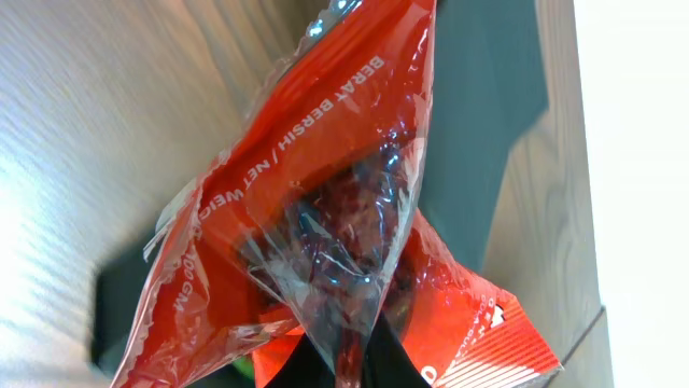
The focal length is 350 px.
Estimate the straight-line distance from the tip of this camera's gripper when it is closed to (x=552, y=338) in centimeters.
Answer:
80.0

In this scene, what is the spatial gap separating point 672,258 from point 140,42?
2.509 feet

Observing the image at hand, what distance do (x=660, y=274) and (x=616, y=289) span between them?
0.16 meters

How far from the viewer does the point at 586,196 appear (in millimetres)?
561

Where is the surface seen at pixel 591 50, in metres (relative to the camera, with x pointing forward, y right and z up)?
(0.401, 0.283, 0.167)

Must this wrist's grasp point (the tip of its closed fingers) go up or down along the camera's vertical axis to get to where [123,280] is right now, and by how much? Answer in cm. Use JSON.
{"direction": "down", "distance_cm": 2.2}

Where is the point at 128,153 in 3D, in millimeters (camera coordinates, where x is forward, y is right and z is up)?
(201, -126, 24)

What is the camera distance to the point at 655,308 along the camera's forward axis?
0.71m

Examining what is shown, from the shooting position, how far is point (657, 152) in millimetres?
440

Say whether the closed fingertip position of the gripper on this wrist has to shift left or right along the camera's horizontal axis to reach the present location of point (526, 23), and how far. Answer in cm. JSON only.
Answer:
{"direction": "right", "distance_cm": 17.7}

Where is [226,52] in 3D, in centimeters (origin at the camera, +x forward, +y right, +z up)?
(20.9, -7.2, 8.5)

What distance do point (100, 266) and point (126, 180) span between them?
58mm

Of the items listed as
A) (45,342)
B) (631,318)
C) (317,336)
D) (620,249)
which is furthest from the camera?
(631,318)

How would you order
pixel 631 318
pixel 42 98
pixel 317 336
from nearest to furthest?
pixel 317 336 < pixel 42 98 < pixel 631 318

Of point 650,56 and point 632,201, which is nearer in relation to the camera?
point 650,56

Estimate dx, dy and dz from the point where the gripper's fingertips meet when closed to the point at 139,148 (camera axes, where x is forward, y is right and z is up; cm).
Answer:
(10.7, -12.0, 6.1)

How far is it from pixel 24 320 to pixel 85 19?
0.17 m

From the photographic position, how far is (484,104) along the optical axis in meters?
0.32

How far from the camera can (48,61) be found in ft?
0.55

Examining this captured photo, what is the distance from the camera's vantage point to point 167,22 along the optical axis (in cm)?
18.8

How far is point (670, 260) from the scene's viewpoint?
57.0 centimetres

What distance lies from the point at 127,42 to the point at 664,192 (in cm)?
63.2

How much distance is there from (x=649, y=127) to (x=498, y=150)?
224 millimetres

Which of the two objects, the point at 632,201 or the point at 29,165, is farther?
the point at 632,201

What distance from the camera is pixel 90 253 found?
209 mm

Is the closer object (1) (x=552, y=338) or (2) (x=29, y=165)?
(2) (x=29, y=165)

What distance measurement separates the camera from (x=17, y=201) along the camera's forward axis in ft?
0.60
